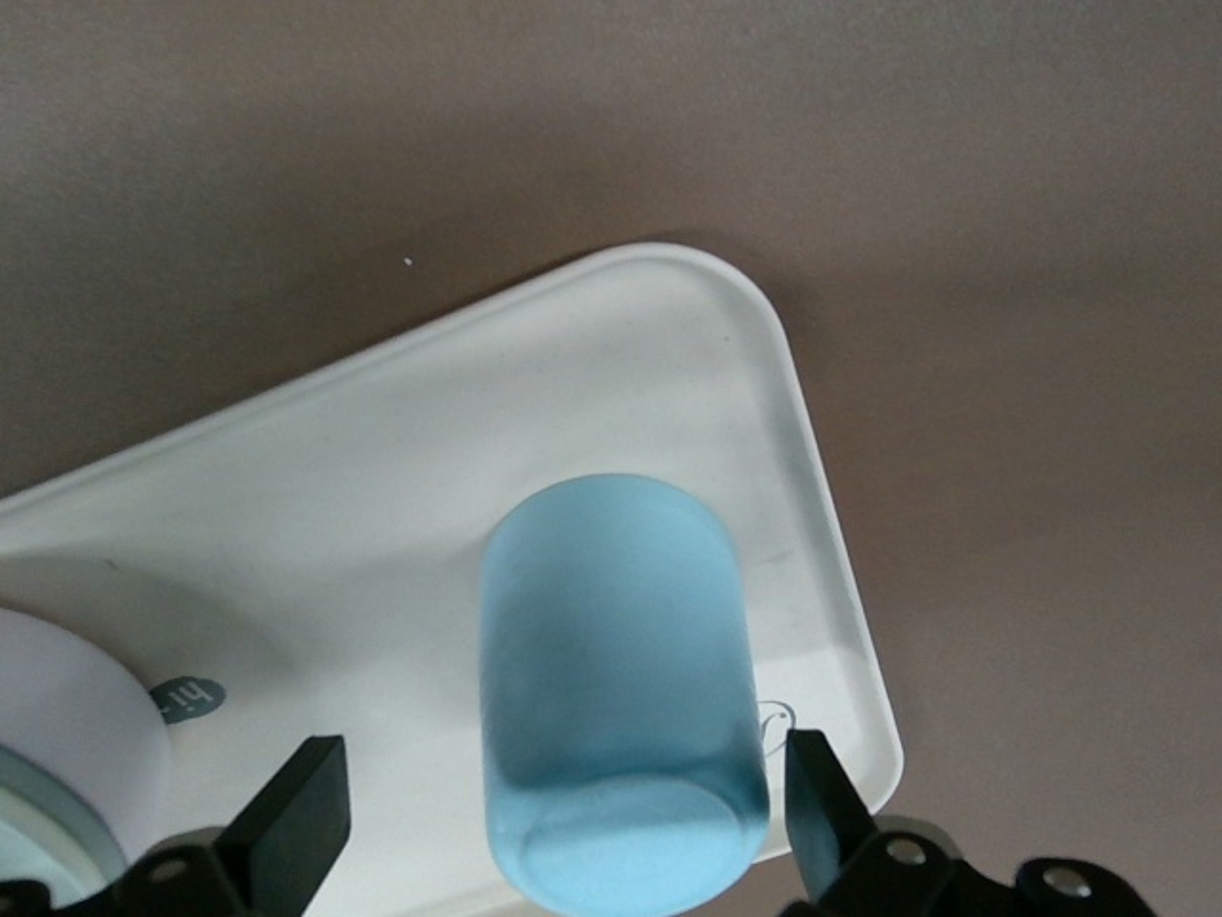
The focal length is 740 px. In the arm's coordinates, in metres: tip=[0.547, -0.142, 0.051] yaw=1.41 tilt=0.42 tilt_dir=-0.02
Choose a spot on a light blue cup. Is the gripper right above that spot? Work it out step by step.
Light blue cup: pixel (625, 791)
Going straight down, the gripper lands at: (570, 746)
Error right in the image: about 0.010 m
Error up in the image: about 0.017 m, ignoring height (the point only appears below the landing spot because of the viewpoint)
Image right, in the arm's axes = (cos(yaw), sin(yaw)) = (cos(1.41), sin(1.41)) = (0.160, 0.987)
Image up, in the arm's axes = (-sin(yaw), cos(yaw)) = (-0.987, 0.160)
Move = error right * image right + error up * image up = 0.010 * (0.160, 0.987) + 0.017 * (-0.987, 0.160) = (-0.015, 0.013) m
New position = tip + move = (0.547, -0.142) + (-0.015, 0.013) = (0.532, -0.129) m
Length of the move = sqrt((-0.015)^2 + 0.013^2) = 0.01985 m
Lined up (within 0.02 m)? 0.01985 < 0.02, so yes
